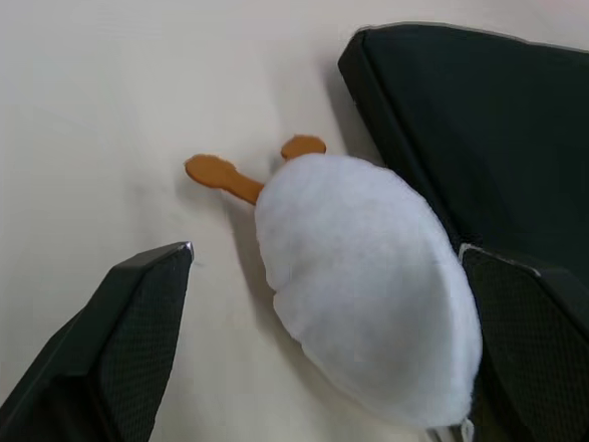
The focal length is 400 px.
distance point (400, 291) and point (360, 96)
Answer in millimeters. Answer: about 119 millimeters
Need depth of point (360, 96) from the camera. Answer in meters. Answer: about 0.195 meters
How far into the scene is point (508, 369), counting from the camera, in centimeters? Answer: about 8.2 centimeters
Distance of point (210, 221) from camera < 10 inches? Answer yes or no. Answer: yes
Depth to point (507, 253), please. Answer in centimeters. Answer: about 8.9 centimeters
